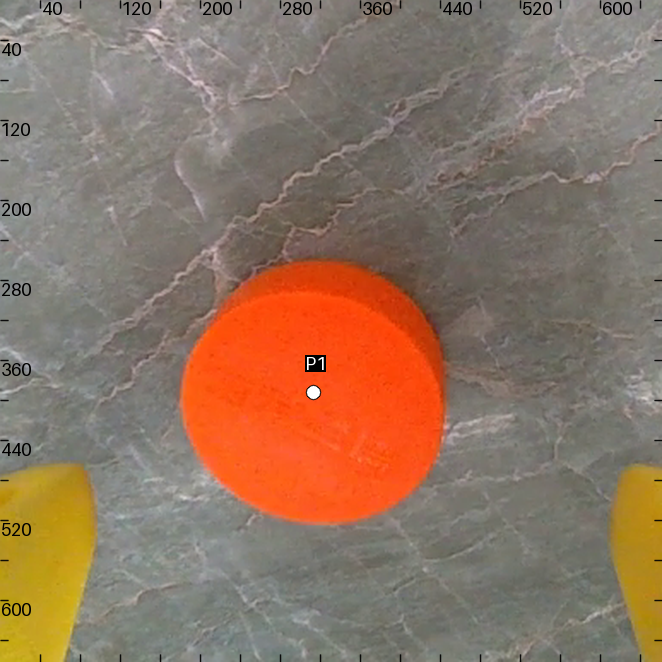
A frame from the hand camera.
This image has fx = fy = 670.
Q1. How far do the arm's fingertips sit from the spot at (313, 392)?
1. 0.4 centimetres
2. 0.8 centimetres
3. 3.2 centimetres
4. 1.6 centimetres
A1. 3. 3.2 centimetres

